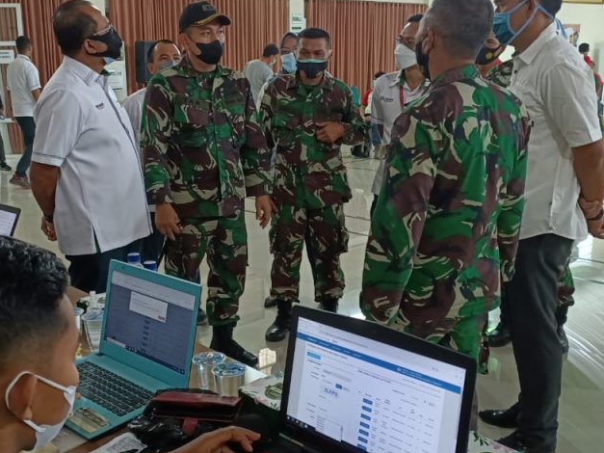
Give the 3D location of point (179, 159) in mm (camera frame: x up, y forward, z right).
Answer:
(299, 3017, -548)

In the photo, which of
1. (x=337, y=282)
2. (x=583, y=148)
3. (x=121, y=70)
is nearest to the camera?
(x=583, y=148)

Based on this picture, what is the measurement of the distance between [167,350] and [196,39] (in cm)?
168

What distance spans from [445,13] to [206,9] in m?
1.34

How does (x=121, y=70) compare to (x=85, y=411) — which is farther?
(x=121, y=70)

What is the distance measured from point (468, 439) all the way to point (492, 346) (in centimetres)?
251

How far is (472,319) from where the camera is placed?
6.86 ft

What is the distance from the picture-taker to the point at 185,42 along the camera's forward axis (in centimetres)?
293

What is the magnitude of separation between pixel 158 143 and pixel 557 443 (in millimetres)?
1968

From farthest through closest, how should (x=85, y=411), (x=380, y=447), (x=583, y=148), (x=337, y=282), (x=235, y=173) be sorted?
(x=337, y=282) > (x=235, y=173) > (x=583, y=148) > (x=85, y=411) > (x=380, y=447)

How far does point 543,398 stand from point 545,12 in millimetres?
1302

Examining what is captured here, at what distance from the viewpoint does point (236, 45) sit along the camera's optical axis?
37.2 feet

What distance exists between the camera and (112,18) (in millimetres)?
9748

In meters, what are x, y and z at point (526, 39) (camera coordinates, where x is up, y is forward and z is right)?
(0.61, 2.33, 0.73)

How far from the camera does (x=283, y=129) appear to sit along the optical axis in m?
3.64

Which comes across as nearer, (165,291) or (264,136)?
(165,291)

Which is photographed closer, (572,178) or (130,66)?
(572,178)

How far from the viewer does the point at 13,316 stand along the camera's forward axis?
88cm

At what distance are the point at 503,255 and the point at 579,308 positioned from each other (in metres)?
2.03

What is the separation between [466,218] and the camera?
1.95 m

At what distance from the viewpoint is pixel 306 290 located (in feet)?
14.4

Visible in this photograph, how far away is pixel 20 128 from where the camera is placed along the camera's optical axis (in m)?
8.92

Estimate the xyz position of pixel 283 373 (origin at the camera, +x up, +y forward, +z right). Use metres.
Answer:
(-0.30, 1.42, -0.04)
